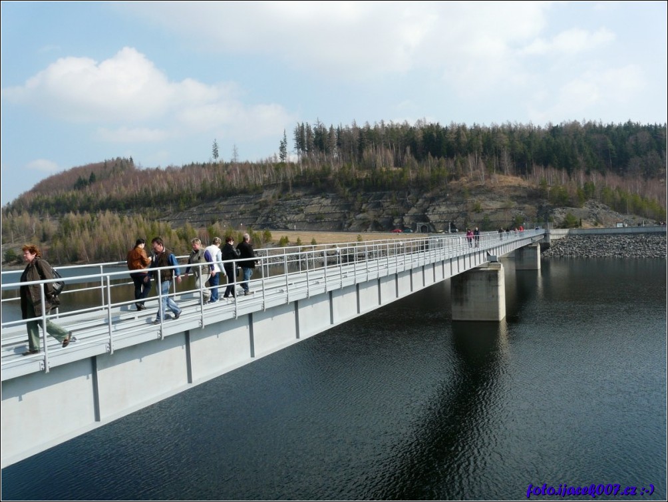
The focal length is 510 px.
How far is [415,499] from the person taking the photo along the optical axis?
654 inches

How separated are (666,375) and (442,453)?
14018 millimetres

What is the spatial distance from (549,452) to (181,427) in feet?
48.3

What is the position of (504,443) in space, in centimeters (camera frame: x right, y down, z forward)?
(654, 738, 1953)

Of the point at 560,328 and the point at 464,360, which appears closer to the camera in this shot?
the point at 464,360

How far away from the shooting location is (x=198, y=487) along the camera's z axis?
16891 mm

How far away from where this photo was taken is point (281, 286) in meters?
15.4

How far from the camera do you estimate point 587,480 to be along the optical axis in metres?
17.0

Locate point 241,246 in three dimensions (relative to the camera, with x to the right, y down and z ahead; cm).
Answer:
(-293, -16, 1611)

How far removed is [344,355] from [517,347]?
1079 cm

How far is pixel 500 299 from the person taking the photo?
3953 centimetres

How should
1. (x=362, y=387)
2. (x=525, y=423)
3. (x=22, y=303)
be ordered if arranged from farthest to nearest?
1. (x=362, y=387)
2. (x=525, y=423)
3. (x=22, y=303)

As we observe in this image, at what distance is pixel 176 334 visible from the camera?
1114 cm

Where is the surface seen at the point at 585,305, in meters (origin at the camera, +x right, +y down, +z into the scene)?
(21.77, 4.70, 44.19)

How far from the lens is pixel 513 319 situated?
132 feet

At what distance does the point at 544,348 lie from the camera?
3150 cm

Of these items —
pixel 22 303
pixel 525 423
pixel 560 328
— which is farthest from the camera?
pixel 560 328

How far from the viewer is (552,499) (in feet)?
53.7

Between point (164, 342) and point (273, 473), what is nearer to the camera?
point (164, 342)

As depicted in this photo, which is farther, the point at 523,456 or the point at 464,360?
the point at 464,360

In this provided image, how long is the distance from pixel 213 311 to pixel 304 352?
2125 cm

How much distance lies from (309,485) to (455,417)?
325 inches

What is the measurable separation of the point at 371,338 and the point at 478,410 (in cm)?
1361
